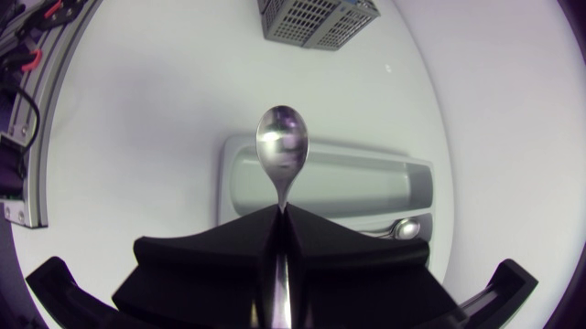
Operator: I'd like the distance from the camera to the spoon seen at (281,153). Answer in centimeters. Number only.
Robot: 10.3
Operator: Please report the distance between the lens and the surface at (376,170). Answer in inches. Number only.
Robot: 12.4
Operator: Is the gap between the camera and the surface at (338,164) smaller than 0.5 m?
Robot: yes
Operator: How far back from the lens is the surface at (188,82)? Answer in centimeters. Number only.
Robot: 22.6
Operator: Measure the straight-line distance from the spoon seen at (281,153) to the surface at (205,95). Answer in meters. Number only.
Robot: 0.176
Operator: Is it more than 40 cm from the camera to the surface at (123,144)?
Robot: no
